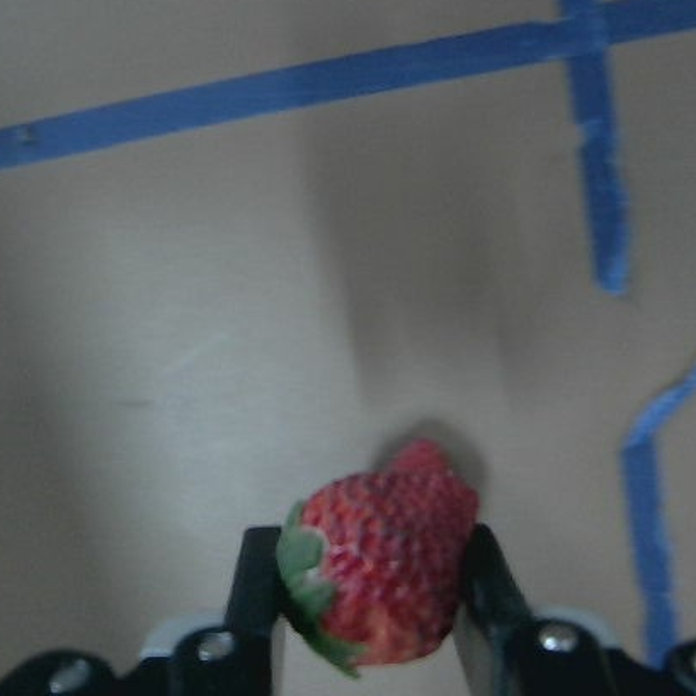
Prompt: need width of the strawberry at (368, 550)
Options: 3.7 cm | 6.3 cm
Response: 3.7 cm

